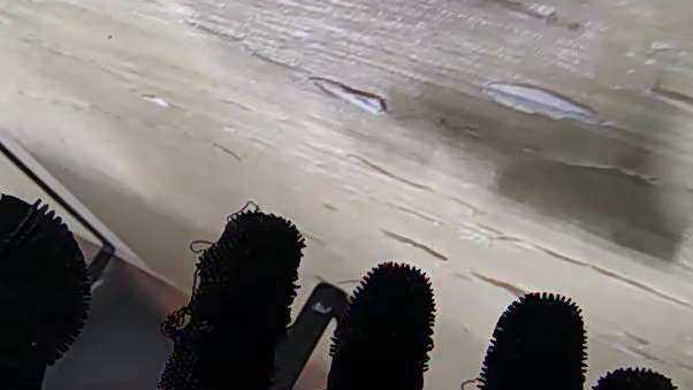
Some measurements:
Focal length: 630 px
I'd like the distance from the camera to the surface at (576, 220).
14.5 cm
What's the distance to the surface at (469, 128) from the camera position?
13.6 cm
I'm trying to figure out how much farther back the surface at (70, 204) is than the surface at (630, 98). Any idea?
36.1 cm
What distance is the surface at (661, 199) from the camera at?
12.5 cm
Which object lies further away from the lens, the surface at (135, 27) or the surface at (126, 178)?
the surface at (126, 178)
